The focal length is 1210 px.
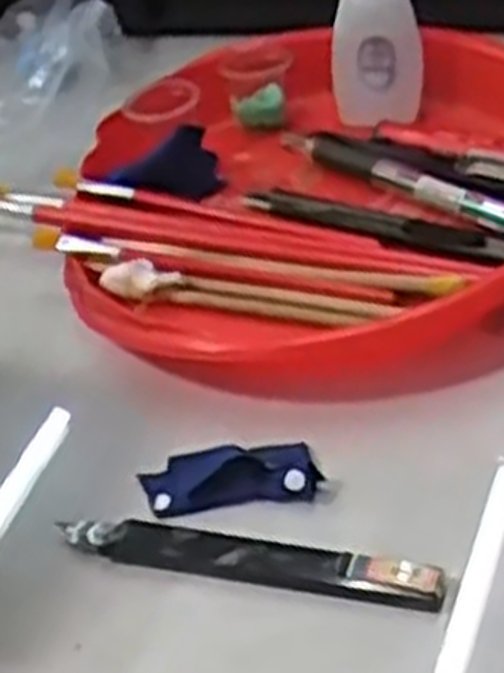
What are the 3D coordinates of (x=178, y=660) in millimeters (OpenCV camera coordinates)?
(-24, 106, 391)

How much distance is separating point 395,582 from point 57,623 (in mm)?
120

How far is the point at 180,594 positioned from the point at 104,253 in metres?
0.19

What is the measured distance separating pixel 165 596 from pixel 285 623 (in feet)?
0.15

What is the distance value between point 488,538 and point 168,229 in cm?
23.1

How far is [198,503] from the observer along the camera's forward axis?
44.5cm

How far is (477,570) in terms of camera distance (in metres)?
0.40

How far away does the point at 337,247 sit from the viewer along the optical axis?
547 mm

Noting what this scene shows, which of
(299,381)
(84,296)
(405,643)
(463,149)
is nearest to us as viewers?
(405,643)

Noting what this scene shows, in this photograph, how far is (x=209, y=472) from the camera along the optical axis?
44.9cm

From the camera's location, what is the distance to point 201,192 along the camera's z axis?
61.5 centimetres

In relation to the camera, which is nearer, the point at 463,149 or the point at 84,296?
the point at 84,296

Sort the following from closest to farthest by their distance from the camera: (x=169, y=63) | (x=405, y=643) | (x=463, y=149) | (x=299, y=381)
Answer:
(x=405, y=643), (x=299, y=381), (x=463, y=149), (x=169, y=63)

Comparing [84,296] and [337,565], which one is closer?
[337,565]

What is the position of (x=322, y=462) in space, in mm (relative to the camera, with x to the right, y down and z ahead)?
(26, 47, 454)

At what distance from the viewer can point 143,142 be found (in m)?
0.63

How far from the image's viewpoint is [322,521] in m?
0.43

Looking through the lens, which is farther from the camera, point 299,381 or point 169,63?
point 169,63

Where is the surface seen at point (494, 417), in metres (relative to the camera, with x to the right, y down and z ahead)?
(0.091, 0.031, 0.457)

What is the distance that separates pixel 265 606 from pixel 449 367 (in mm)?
130

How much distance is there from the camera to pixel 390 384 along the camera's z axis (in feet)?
1.56

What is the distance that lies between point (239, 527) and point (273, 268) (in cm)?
14.7

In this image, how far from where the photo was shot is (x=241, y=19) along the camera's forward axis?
72.0cm
